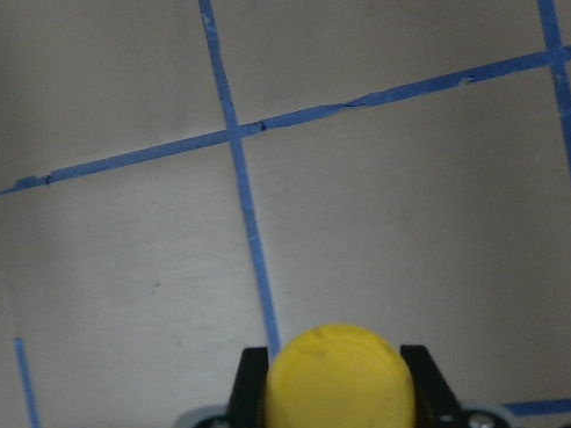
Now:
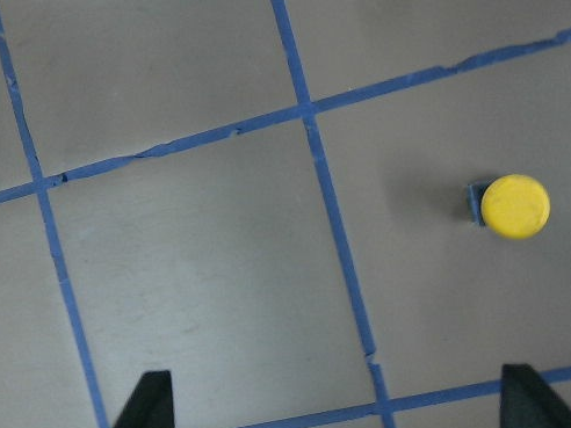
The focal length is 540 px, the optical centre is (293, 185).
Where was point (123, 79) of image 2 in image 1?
[336, 19]
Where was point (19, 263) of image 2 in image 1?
[205, 215]
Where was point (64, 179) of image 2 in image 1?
[262, 127]
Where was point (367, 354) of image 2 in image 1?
out of view
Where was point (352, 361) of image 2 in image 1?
out of view
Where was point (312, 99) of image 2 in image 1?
[565, 43]
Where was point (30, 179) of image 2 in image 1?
[224, 126]
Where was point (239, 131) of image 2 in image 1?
[471, 79]
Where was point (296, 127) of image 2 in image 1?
[542, 75]
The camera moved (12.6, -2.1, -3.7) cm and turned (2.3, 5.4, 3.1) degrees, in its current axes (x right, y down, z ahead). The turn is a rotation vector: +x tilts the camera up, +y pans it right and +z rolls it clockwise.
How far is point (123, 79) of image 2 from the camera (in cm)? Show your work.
Same point in image 1: (336, 19)
Lens distortion: small
Without the rotation = (336, 19) rotated by (-2.3, -5.4, -3.1) degrees = (277, 42)
Shift in x = 277 − 123 = 154 px
Pixels from centre = 277 − 293 = -16 px
Depth = (focal length × move right − pixels from centre × move ahead) ÷ shift = (540 × 12.6 − (-16) × (-3.7)) ÷ 154 = (6804 − 59.2) ÷ 154 = 6744.8 ÷ 154 = 43.8 cm
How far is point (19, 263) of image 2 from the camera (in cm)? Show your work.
Same point in image 1: (205, 215)
Lens distortion: small
Without the rotation = (205, 215) rotated by (-2.3, -5.4, -3.1) degrees = (154, 244)
Shift in x = 154 − 19 = 135 px
Pixels from centre = 154 − 293 = -139 px
Depth = (focal length × move right − pixels from centre × move ahead) ÷ shift = (540 × 12.6 − (-139) × (-3.7)) ÷ 135 = (6804 − 514.3) ÷ 135 = 6289.7 ÷ 135 = 46.6 cm
